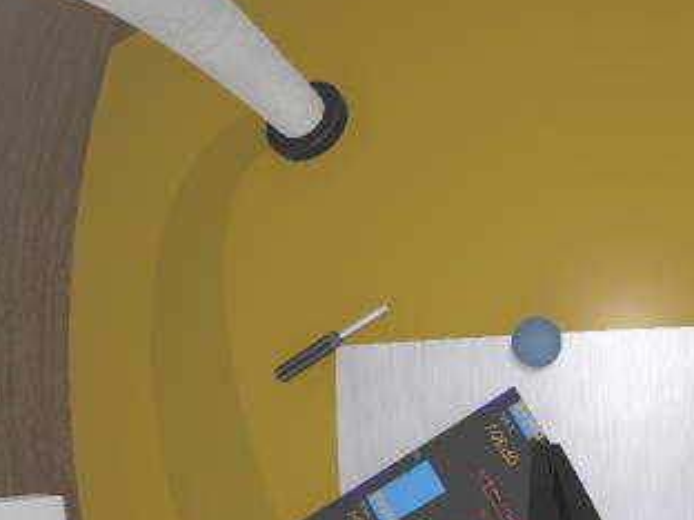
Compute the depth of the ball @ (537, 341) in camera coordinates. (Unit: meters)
Approximately 0.358 m.
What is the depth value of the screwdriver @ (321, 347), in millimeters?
I'd say 459 mm.
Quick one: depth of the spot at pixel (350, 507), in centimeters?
About 41.3 cm.
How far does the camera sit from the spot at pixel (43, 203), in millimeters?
Depth: 2136 mm.
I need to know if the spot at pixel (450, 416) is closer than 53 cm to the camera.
yes
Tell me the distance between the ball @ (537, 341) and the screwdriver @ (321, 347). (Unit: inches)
approx 7.5 in
